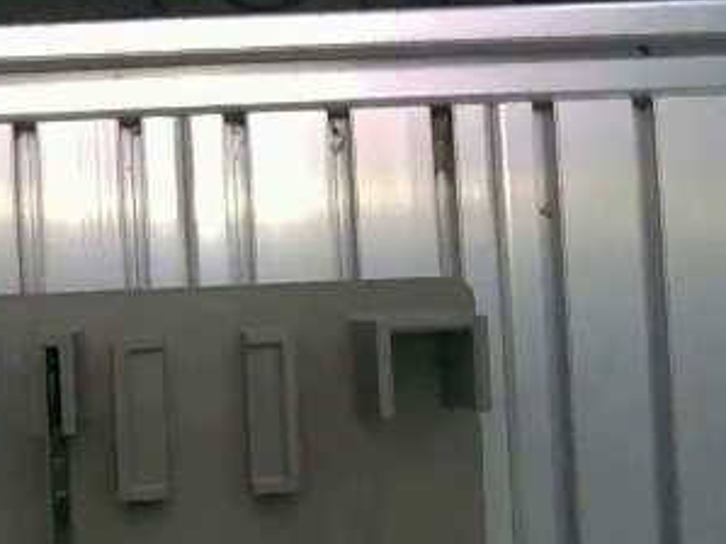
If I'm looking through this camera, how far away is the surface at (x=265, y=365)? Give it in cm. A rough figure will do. 35 centimetres
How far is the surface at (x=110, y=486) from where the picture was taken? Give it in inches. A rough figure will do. 13 inches
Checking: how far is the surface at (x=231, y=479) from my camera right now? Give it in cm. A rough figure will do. 35 centimetres
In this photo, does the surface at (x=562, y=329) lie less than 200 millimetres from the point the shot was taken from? nope
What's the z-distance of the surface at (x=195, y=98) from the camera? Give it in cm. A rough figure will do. 36 centimetres
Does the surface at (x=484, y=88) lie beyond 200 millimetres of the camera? yep
